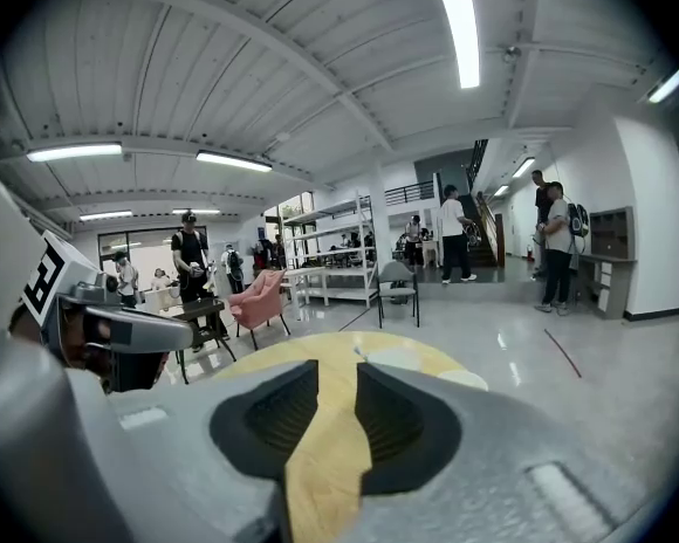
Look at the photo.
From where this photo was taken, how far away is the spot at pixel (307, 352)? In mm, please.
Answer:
About 482 mm from the camera.
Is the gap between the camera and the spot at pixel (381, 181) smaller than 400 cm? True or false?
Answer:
True.
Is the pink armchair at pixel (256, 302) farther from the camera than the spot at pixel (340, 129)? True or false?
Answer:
False.
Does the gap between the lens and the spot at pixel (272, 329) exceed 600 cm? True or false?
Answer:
False.
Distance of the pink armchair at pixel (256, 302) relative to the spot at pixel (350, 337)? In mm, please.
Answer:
roughly 1773 mm
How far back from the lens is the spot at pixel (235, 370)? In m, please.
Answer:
It's about 0.399 m away.
